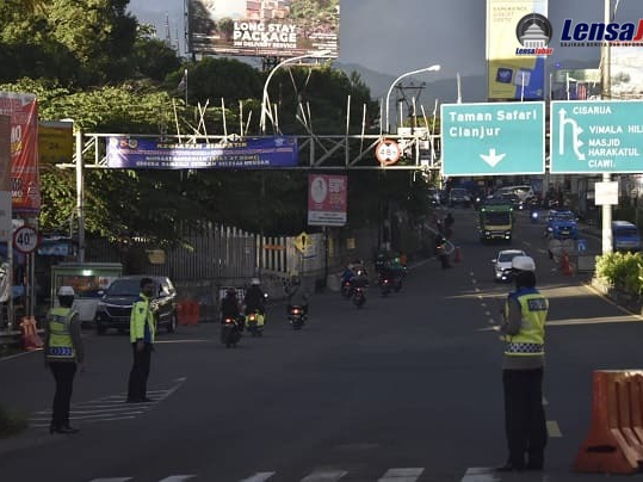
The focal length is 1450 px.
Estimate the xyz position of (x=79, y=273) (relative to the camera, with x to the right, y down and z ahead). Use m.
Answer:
(-7.07, 0.96, 42.53)

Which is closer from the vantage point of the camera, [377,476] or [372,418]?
[377,476]

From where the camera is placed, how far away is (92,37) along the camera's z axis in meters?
68.6

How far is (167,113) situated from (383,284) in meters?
11.4

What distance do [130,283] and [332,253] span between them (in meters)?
32.9

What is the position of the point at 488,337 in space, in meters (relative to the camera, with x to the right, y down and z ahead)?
(4.10, 2.36, 35.64)

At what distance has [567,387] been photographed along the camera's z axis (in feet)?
71.6

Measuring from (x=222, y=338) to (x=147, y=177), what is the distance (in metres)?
21.9

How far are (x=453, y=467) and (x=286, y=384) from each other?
10.2 meters

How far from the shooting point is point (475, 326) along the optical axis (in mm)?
40168

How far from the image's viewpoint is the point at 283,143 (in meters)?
45.3

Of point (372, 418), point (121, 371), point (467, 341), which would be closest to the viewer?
point (372, 418)

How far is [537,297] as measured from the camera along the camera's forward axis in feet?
43.0

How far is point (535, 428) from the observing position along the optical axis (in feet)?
42.3

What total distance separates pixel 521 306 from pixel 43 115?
140ft

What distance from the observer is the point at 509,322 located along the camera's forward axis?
13.0 meters

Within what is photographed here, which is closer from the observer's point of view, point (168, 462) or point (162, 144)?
point (168, 462)

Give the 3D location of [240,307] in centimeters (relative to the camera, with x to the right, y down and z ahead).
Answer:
(-204, 166, 3653)

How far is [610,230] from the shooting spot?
6098cm

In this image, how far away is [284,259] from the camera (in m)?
64.7

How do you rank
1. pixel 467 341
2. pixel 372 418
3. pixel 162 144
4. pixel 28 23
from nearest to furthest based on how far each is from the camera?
pixel 372 418 → pixel 467 341 → pixel 162 144 → pixel 28 23

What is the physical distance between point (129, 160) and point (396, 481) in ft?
114
